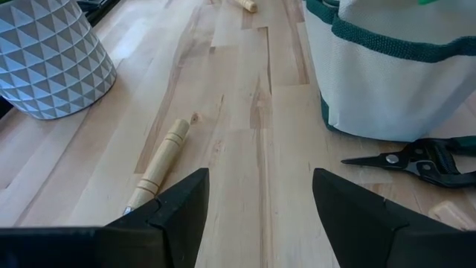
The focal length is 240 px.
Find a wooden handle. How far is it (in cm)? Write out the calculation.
Location: (147, 186)
Edges: (149, 163), (165, 172)
Span in the image = √((165 - 149)² + (172 - 163)²) = 18 px
Actual span ≈ 1.6 cm
Distance = focal length × actual span / span in the image = 240 × 1.6 / 18 = 21.3 cm
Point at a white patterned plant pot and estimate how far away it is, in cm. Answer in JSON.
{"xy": [58, 71], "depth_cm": 26.6}
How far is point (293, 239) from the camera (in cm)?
16.5
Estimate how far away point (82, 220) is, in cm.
20.0
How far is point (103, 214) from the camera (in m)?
0.201
